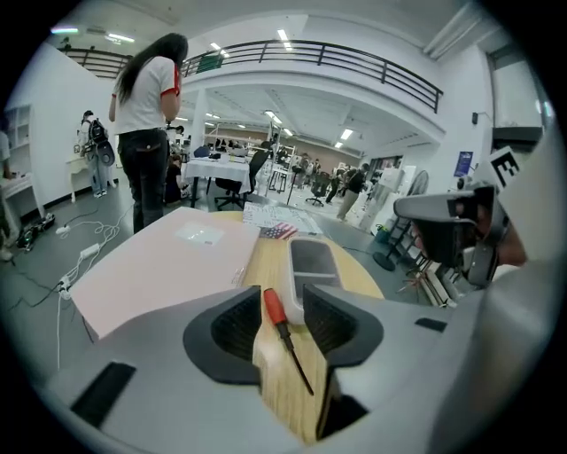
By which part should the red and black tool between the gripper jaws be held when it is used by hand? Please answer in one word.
Handle

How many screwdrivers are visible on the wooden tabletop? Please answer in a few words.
One screwdriver

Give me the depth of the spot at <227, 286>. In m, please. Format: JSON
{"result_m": 0.18}

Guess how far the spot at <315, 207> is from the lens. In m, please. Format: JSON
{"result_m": 3.99}

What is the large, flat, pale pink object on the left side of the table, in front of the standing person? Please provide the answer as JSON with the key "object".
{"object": "pink box"}

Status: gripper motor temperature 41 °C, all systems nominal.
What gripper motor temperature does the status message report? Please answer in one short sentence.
The reported gripper motor temperature is 41 °C.

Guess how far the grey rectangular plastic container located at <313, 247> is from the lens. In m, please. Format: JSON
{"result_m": 0.26}

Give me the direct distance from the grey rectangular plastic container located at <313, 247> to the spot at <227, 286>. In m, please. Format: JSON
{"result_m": 0.17}

